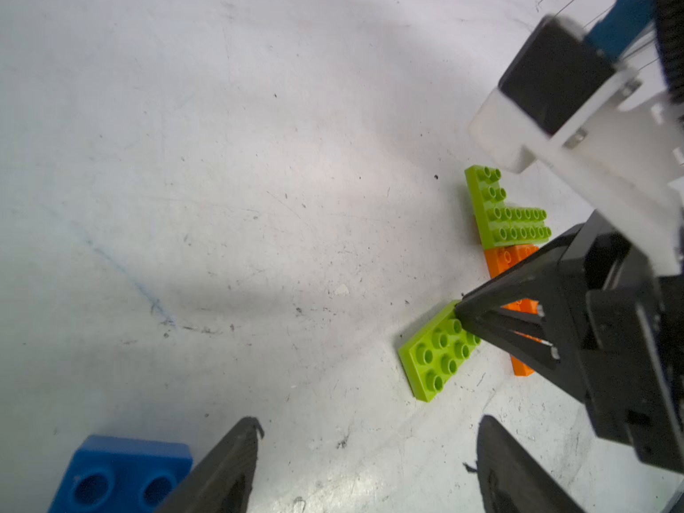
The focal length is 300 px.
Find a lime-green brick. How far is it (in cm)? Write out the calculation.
Pixel: (434, 354)
Endpoints: (420, 330), (457, 370)
Size in pixels = √((457 − 420)² + (370 − 330)²) = 54 px
Actual size ≈ 3.4 cm
Depth = focal length × actual size ÷ size in pixels = 300 × 3.4 ÷ 54 = 18.9 cm
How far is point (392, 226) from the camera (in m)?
0.196
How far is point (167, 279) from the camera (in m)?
0.119
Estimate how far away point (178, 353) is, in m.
0.115
